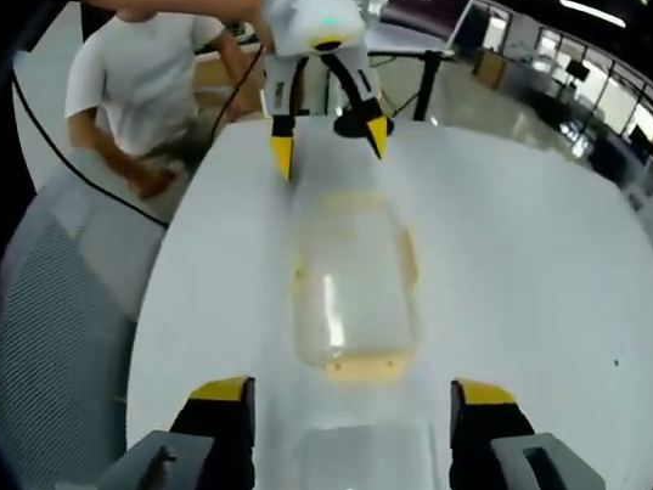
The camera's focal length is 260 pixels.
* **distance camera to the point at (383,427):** 15.4 centimeters
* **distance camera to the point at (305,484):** 12.7 centimeters
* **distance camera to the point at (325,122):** 42.6 centimeters
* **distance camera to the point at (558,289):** 21.6 centimeters
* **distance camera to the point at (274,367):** 18.6 centimeters
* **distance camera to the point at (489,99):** 283.5 centimeters
